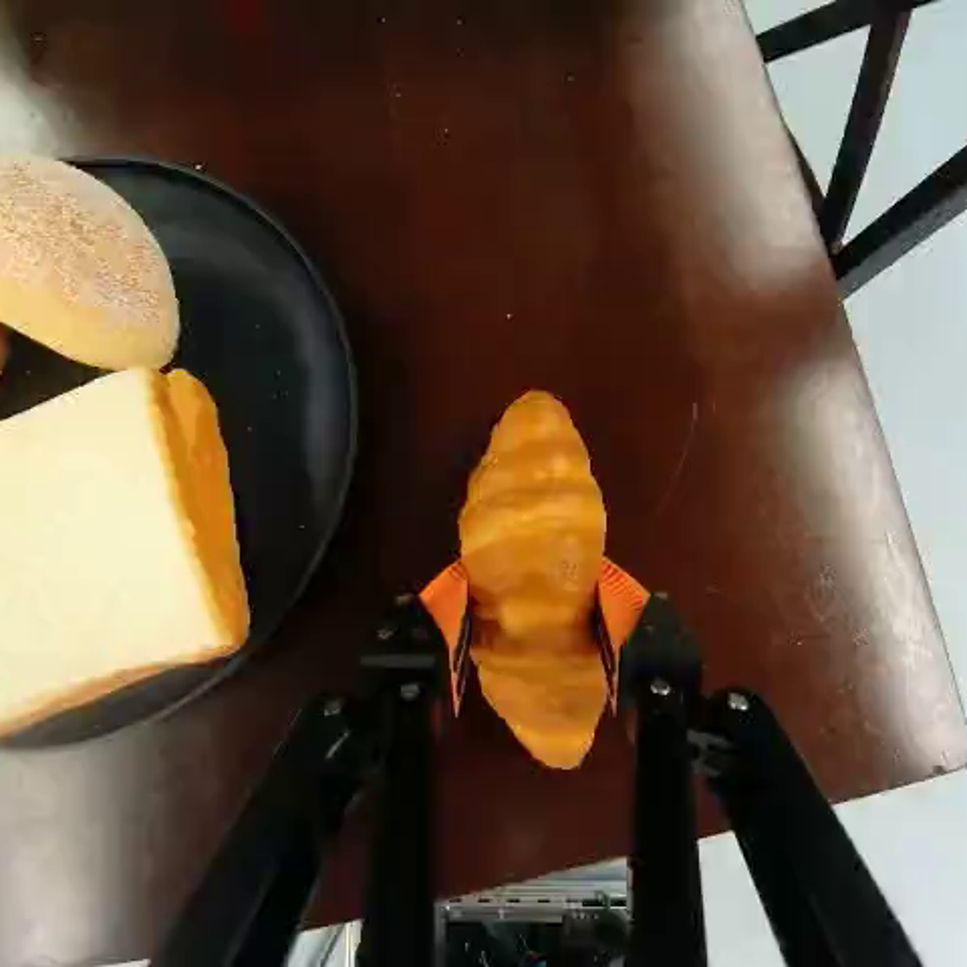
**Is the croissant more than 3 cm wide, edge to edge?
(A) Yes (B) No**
A

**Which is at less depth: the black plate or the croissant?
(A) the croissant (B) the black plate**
A

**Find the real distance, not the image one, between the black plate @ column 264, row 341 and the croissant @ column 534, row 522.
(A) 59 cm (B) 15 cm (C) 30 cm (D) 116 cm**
B

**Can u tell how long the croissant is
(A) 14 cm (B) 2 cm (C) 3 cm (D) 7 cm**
A

